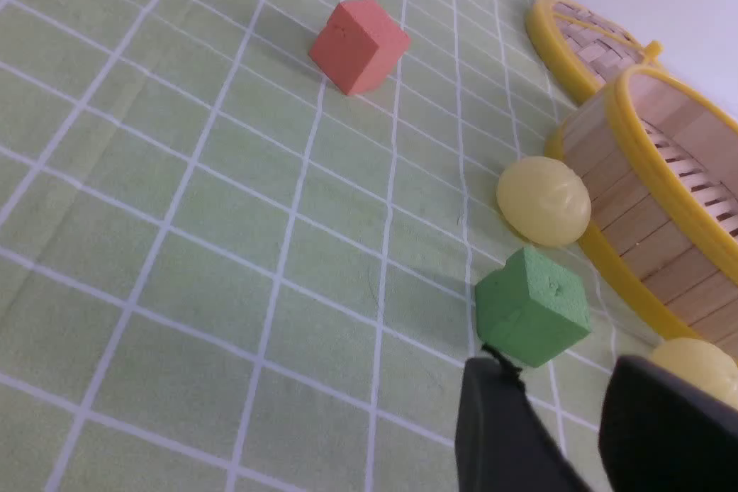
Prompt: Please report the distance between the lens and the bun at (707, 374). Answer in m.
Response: around 0.308 meters

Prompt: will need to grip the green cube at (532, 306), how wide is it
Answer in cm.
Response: around 5.3 centimeters

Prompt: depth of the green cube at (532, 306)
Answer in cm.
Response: around 27.3 centimeters

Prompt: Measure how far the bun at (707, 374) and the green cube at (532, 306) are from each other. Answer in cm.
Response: around 10.8 centimeters

